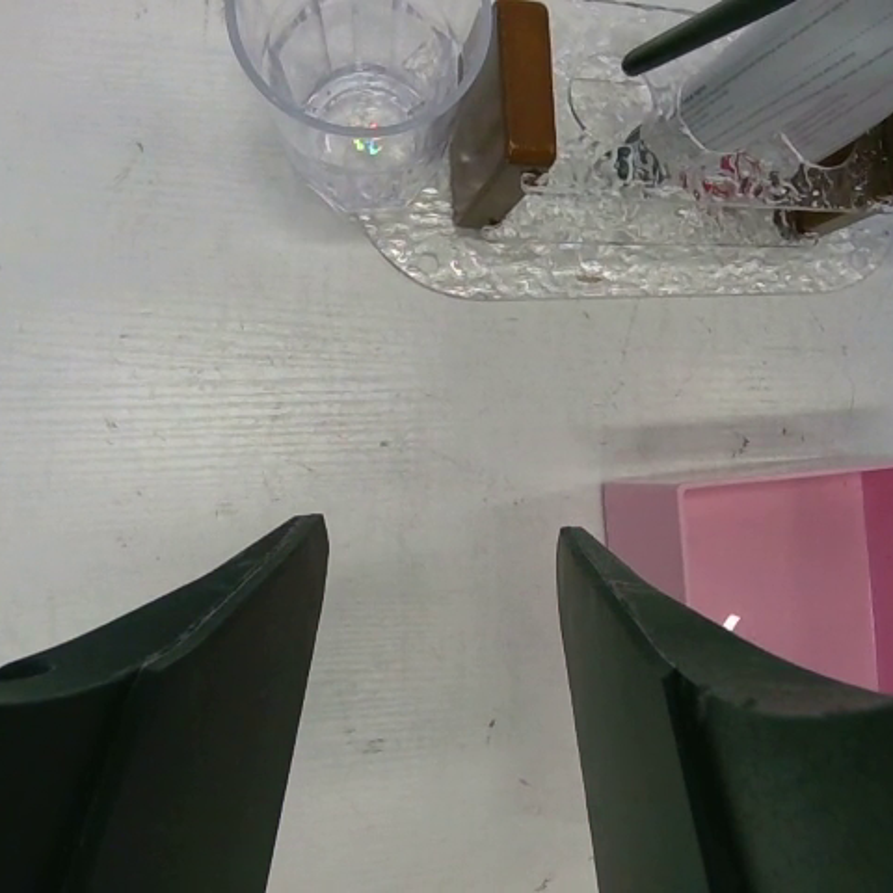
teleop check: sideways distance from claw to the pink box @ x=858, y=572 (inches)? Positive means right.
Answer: +8.1
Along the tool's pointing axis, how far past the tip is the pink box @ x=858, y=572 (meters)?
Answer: 0.111
